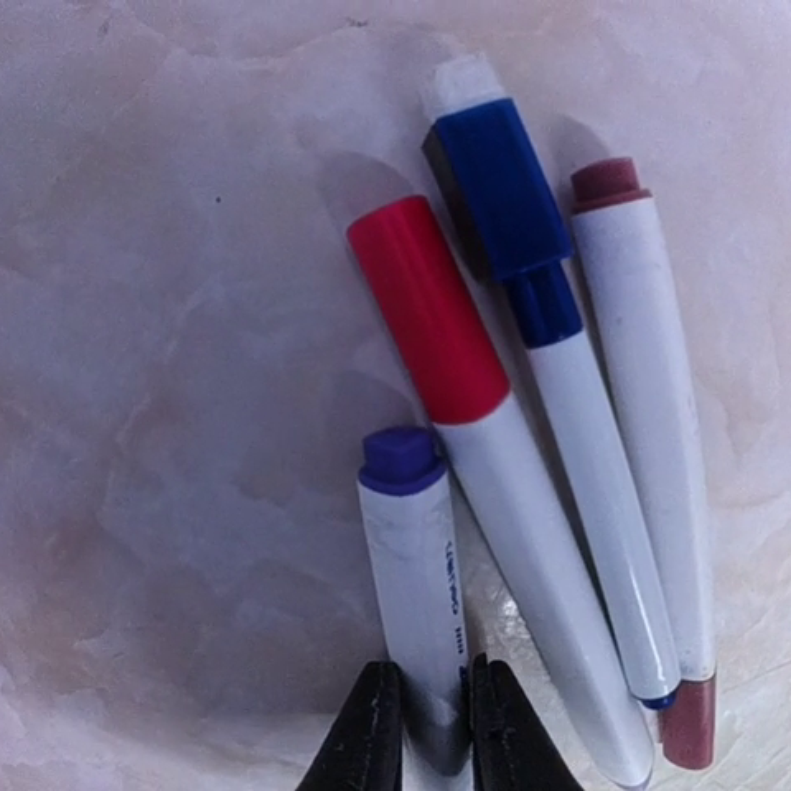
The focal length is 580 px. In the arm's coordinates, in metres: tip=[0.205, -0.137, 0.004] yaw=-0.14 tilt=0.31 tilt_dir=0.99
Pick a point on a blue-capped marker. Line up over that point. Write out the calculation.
Blue-capped marker: at (485, 165)
Spot straight below the gripper: (433, 684)
Gap right in the image ≈ 0.007 m
Gap up in the image ≈ 0.083 m
Image right, in the arm's axes = (cos(yaw), sin(yaw)) = (cos(-0.14), sin(-0.14)) = (0.990, -0.140)
Image up, in the arm's axes = (-sin(yaw), cos(yaw)) = (0.140, 0.990)
Move = gap right × image right + gap up × image up = 0.007 × (0.990, -0.140) + 0.083 × (0.140, 0.990) = (0.019, 0.081) m
Target = tip + move = (0.205, -0.137) + (0.019, 0.081) = (0.224, -0.056) m
Length of the move = √(0.019² + 0.081²) = 0.083 m
Lined up before the move (within 0.02 m)? 0.083 ≥ 0.02, so no
